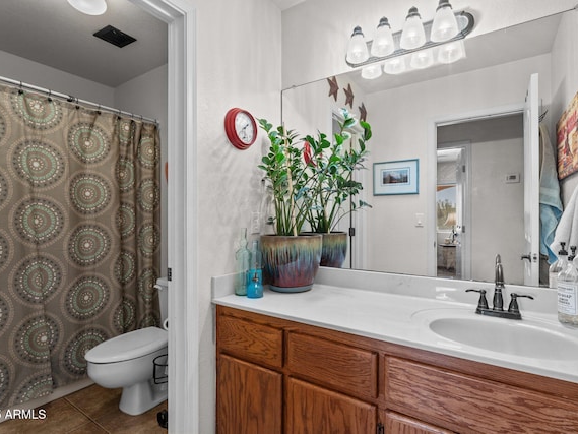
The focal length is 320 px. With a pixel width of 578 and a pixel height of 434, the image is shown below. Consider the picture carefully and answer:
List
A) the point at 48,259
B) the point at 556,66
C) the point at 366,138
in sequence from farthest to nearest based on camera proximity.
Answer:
the point at 48,259 > the point at 366,138 > the point at 556,66

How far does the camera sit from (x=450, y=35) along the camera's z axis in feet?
4.61

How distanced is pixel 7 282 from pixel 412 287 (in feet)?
7.49

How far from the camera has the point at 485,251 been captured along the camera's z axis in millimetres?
1361

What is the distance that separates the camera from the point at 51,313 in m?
2.12

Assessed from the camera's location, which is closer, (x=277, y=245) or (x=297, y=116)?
(x=277, y=245)

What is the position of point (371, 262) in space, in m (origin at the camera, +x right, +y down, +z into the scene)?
(0.43, 0.24, 1.64)

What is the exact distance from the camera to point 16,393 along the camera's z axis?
1912 mm

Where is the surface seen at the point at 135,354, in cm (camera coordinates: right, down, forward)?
(-88, 79, 185)

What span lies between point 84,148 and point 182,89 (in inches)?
52.5

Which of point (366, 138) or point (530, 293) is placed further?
point (366, 138)

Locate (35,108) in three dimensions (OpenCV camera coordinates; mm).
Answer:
(-1608, -689, 2050)

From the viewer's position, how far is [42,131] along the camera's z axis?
208 centimetres

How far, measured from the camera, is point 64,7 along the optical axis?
1936 mm

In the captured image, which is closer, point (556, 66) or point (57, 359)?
point (556, 66)

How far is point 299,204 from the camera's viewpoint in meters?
1.80

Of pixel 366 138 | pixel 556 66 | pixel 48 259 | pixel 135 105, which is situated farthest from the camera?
pixel 135 105

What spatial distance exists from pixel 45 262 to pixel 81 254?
0.72ft

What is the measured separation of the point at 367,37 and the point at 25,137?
6.95ft

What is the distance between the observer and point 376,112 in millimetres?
1634

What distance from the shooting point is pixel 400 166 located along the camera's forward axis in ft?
5.16

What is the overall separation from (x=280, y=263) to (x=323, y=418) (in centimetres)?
67

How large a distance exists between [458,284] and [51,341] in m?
2.48
